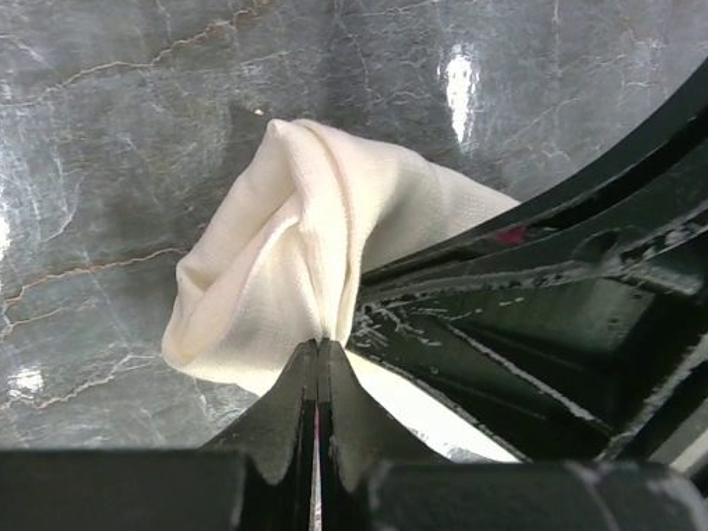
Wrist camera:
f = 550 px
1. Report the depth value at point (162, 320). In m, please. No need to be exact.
About 0.16 metres
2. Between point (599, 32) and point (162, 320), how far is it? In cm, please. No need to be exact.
About 18 centimetres
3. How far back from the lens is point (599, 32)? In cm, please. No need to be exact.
About 20 centimetres
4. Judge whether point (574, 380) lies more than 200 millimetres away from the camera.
Nope
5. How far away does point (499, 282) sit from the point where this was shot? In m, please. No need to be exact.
About 0.12 metres
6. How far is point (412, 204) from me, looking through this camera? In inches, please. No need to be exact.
About 6 inches
